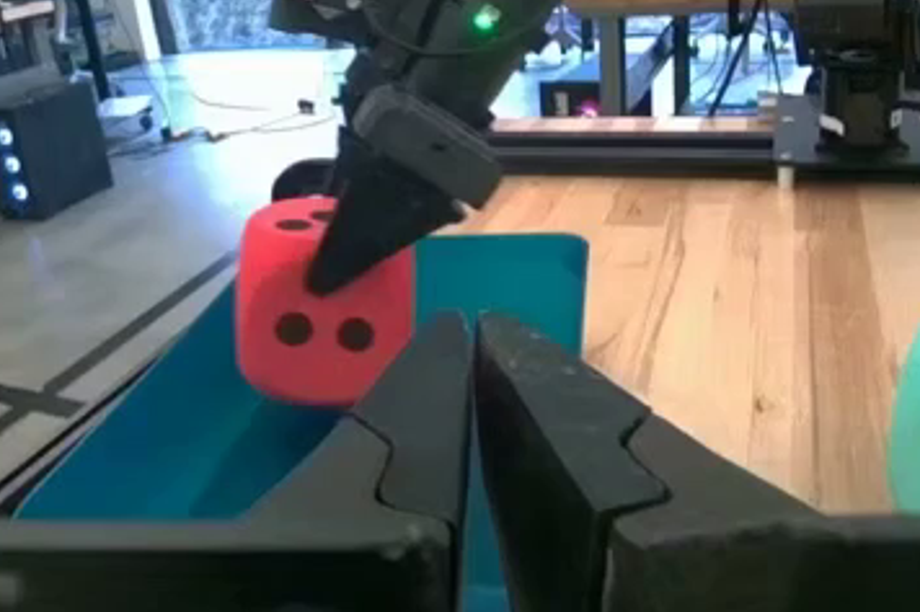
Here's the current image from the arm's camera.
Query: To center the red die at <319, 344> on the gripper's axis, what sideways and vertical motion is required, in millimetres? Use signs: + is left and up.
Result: (+47, -133)
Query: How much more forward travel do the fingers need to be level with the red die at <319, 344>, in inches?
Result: 9.0
